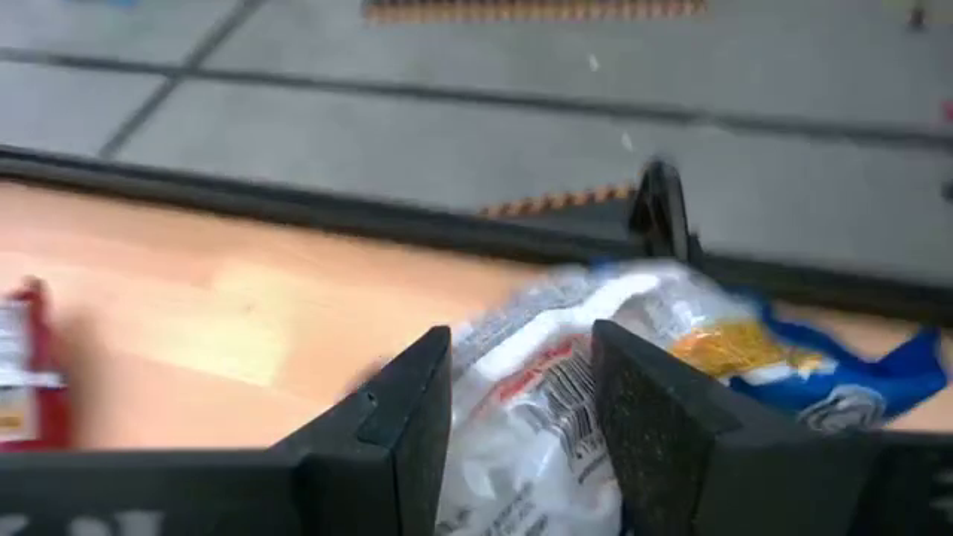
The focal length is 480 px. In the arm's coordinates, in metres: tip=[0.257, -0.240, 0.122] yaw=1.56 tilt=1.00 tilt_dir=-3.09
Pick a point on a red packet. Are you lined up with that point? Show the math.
Red packet: at (34, 407)
Going straight down, the gripper lands at: (529, 485)
Offset right in the picture ≈ -0.229 m
Offset up in the picture ≈ 0.032 m
Picture right, in the arm's axes = (cos(yaw), sin(yaw)) = (cos(1.56), sin(1.56)) = (0.011, 1.000)
Picture up, in the arm's axes = (-sin(yaw), cos(yaw)) = (-1.000, 0.011)
Move = offset right × picture right + offset up × picture up = -0.229 × (0.011, 1.000) + 0.032 × (-1.000, 0.011) = (-0.035, -0.229) m
New position = tip + move = (0.257, -0.240) + (-0.035, -0.229) = (0.222, -0.469) m
Length of the move = √((-0.035)² + (-0.229)²) = 0.232 m
Lined up (within 0.02 m)? 0.232 ≥ 0.02, so no
